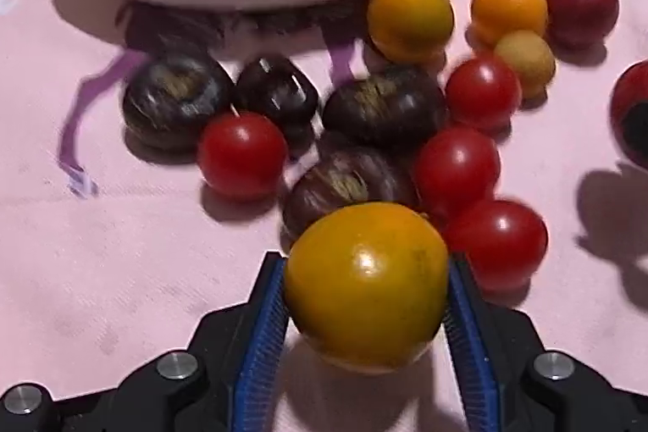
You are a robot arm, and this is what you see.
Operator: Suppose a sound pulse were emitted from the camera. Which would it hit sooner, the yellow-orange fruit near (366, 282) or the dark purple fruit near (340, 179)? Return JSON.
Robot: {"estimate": "the yellow-orange fruit"}
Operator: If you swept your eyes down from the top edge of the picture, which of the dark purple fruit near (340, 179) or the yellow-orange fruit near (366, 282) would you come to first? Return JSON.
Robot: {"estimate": "the dark purple fruit"}
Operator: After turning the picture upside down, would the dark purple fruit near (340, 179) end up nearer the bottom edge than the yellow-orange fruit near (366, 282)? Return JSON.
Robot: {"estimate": "yes"}
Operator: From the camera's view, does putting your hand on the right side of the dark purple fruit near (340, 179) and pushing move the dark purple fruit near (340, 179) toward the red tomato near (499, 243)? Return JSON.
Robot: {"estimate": "no"}
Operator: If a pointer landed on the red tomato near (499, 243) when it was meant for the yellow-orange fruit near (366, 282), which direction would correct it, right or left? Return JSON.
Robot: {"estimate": "left"}
